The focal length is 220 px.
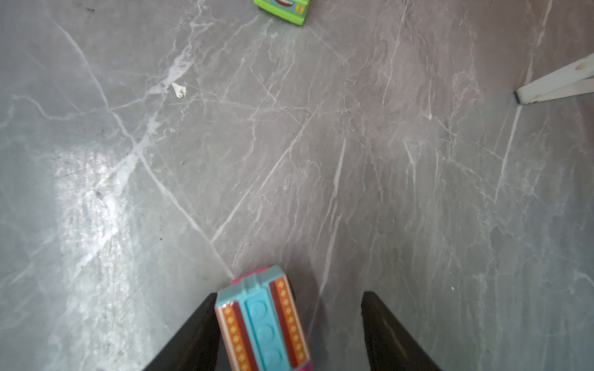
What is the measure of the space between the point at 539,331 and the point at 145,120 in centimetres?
25.9

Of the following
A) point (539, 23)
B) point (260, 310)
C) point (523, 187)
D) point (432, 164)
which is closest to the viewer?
point (260, 310)

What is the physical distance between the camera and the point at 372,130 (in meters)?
0.137

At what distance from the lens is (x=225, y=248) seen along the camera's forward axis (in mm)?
106

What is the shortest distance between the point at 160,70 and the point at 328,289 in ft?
0.435

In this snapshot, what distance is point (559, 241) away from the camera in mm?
168

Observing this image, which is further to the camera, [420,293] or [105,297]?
[420,293]

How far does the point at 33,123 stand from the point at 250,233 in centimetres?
10.2

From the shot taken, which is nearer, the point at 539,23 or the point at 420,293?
the point at 420,293

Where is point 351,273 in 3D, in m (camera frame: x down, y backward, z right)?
(0.043, -0.122, 0.028)

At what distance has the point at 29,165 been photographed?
0.089m

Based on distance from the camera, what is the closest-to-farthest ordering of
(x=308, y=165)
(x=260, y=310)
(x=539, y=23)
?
(x=260, y=310)
(x=308, y=165)
(x=539, y=23)

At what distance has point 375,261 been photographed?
0.414ft

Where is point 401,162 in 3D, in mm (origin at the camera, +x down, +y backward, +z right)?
(-14, -139, 64)

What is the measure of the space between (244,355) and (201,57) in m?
0.124

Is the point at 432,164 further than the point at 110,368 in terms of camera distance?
Yes

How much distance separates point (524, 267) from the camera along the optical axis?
0.156m

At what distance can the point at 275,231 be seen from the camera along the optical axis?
11.3 cm

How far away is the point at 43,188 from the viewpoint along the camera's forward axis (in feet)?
0.294

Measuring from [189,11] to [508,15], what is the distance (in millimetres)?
254

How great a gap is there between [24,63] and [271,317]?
5.65 inches

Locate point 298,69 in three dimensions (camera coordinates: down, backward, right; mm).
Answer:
(-63, -128, 1)

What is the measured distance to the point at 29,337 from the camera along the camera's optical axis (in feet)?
0.275
